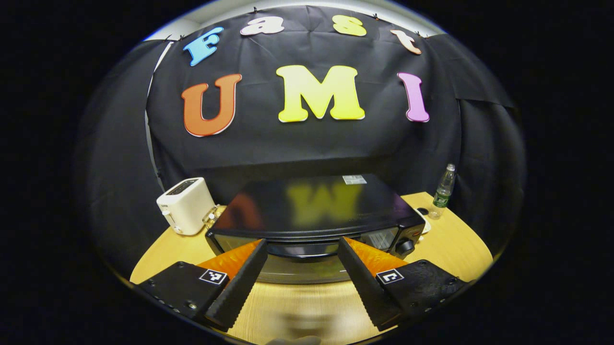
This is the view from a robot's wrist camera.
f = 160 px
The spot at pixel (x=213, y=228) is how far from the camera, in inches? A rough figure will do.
7 inches
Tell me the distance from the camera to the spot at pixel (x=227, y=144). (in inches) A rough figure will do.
19 inches
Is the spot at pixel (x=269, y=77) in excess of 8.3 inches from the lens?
Yes
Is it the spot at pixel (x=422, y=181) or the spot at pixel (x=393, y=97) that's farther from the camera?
The spot at pixel (x=422, y=181)
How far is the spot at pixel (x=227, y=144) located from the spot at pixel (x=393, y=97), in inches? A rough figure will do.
26 inches
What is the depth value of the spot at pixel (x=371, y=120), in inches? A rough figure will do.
20 inches
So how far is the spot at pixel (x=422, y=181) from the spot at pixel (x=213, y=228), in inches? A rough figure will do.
33 inches
